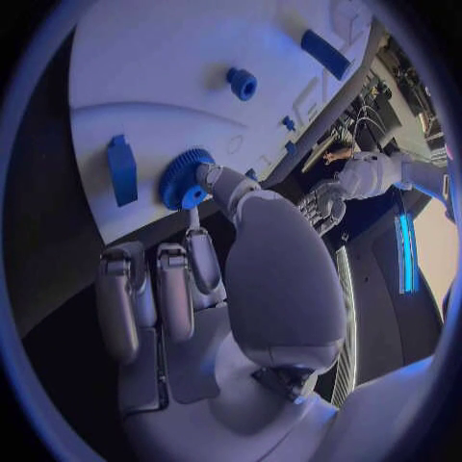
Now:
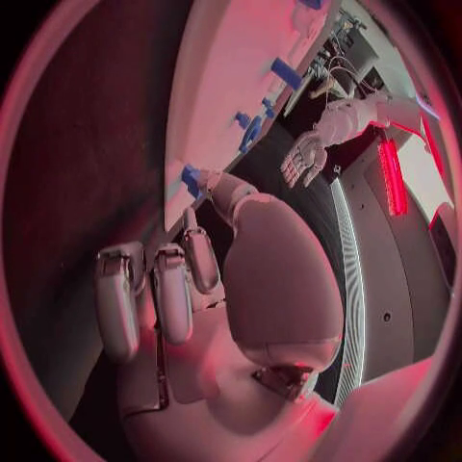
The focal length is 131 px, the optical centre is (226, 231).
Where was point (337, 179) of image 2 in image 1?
[343, 247]
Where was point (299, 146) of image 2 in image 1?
[316, 193]
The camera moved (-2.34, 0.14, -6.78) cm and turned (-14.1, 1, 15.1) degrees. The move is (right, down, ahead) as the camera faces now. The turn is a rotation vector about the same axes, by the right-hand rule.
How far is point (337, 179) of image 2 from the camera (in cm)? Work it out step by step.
Same point in image 1: (343, 247)
Lens distortion: too large to triangulate
Depth by eye ≈ 237.4 cm
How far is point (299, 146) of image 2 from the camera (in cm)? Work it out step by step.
Same point in image 1: (316, 193)
Lens distortion: too large to triangulate
Depth by eye ≈ 36.4 cm
